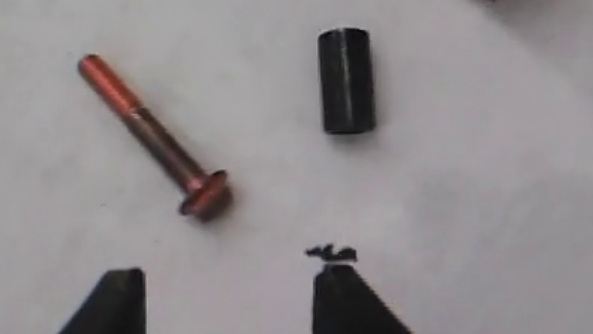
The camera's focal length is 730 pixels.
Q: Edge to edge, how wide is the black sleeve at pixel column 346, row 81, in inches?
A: approximately 0.7 inches
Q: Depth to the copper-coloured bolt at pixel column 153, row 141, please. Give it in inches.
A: approximately 9.4 inches
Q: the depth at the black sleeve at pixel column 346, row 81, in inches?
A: approximately 9.4 inches
